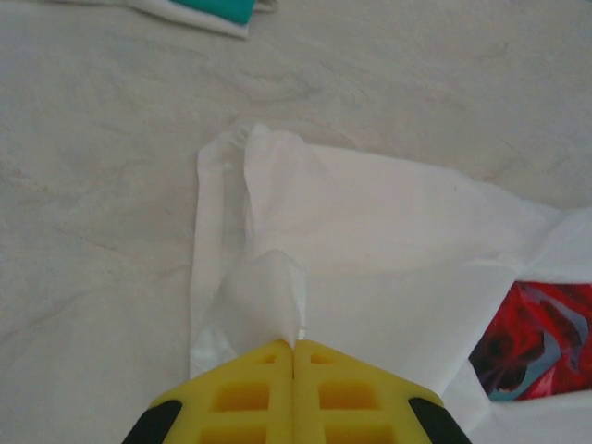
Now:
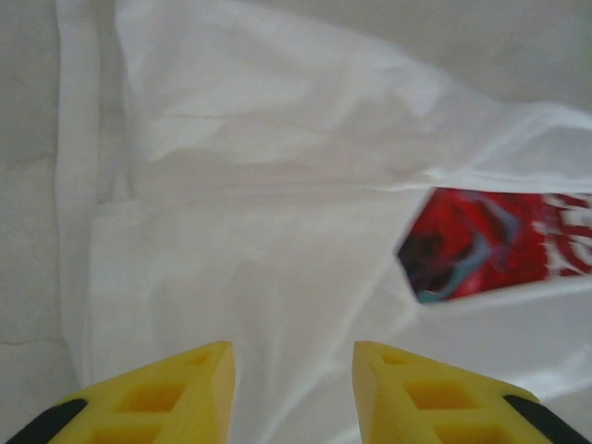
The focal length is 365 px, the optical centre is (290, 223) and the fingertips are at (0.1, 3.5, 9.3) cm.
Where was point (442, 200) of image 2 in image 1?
[506, 302]
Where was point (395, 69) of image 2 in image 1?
[459, 189]
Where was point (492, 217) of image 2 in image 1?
[559, 318]
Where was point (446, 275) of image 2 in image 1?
[517, 375]
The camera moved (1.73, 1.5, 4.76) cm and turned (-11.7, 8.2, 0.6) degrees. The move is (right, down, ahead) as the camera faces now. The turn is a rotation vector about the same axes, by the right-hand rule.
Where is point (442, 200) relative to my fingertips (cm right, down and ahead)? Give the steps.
Same point in image 1: (506, 302)
Lens distortion: small
Corrected for the turn = (506, 302) rotated by (11.7, -8.2, -0.6) degrees = (437, 222)
Parallax in y = 222 - 200 = 22 px
Pixels from centre = 222 - 223 = -1 px
Depth = (focal length · move down - pixels from centre · move ahead) / parallax = (365 · 1.5 - (-1) · 4.76) / 22 = (547.5 - (-4.76)) / 22 = 552.26 / 22 = 25.1 cm
Right of the camera = (x - centre x) · depth / focal length = (442 - 290) · 25.1 / 365 = 10.5 cm
Down from the camera = (y - centre y) · depth / focal length = (200 - 223) · 25.1 / 365 = -1.6 cm
Offset = (right, down, depth) - fingertips = (10.5, -1.6, 25.1) - (0.1, 3.5, 9.3) = (10.4, -5.1, 15.8) cm
Between the fingers? no
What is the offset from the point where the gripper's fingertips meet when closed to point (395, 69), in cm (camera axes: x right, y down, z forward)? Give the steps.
Same point in image 1: (459, 189)
Lens distortion: small
Corrected for the turn = (459, 189) rotated by (11.7, -8.2, -0.6) degrees = (404, 114)
Parallax in y = 114 - 69 = 45 px
Pixels from centre = 114 - 223 = -109 px
Depth = (focal length · move down - pixels from centre · move ahead) / parallax = (365 · 1.5 - (-109) · 4.76) / 45 = (547.5 - (-518.84)) / 45 = 1066.34 / 45 = 23.7 cm
Right of the camera = (x - centre x) · depth / focal length = (395 - 290) · 23.7 / 365 = 6.8 cm
Down from the camera = (y - centre y) · depth / focal length = (69 - 223) · 23.7 / 365 = -10.0 cm
Offset = (right, down, depth) - fingertips = (6.8, -10.0, 23.7) - (0.1, 3.5, 9.3) = (6.7, -13.5, 14.4) cm
Between the fingers? no
